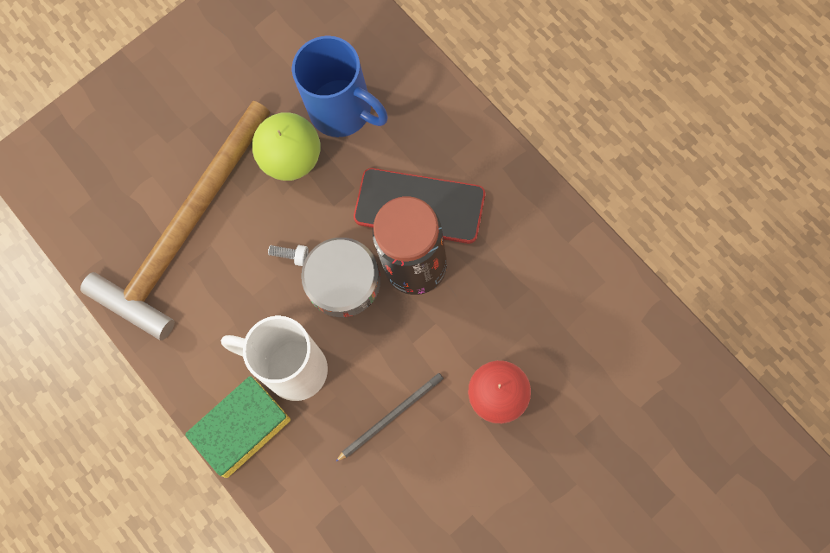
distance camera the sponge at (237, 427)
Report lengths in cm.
About 116 cm from the camera.
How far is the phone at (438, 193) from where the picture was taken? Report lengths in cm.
123 cm.
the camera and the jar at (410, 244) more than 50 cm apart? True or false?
True.
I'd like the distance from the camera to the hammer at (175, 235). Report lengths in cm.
It's roughly 123 cm from the lens.
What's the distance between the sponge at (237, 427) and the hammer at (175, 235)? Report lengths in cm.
~23 cm
